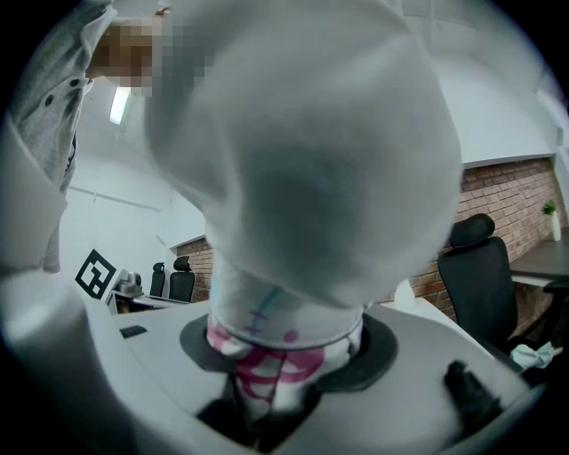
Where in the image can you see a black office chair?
(476, 267)

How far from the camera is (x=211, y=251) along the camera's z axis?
1454 millimetres

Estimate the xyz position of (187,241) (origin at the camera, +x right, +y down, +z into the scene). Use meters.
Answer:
(-1.330, 0.187, 1.579)

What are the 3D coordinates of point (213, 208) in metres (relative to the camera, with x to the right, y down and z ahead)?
(-0.032, -0.009, 0.056)

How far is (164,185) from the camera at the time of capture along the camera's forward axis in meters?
2.161

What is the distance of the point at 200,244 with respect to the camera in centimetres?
159.5

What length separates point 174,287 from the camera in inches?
50.63

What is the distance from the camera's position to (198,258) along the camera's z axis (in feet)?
5.183

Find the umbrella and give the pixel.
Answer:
(303,160)

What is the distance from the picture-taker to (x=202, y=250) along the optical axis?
5.108ft

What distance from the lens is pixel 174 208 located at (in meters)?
2.038

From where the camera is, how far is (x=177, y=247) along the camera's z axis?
200.7cm
